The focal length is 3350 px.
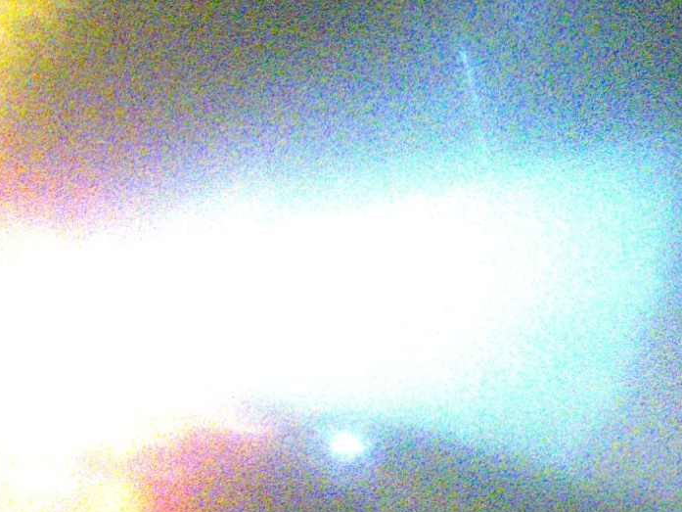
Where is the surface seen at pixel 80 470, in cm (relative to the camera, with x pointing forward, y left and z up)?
(3107, 242, -198)

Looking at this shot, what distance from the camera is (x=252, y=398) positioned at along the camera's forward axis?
31.3 meters

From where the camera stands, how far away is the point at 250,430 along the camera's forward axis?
31123 millimetres

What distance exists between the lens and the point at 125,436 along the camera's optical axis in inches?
1226

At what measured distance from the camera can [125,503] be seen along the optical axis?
31.2 metres

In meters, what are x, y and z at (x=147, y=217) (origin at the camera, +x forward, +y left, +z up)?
(31.20, 1.81, 0.35)

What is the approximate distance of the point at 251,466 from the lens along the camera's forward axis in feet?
102

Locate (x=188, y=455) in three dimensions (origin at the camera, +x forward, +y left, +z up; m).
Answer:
(31.20, 1.43, -1.85)

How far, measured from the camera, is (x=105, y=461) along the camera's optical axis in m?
31.1

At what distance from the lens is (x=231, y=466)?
31218mm

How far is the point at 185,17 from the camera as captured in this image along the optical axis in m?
40.8

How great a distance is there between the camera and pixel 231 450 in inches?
1221
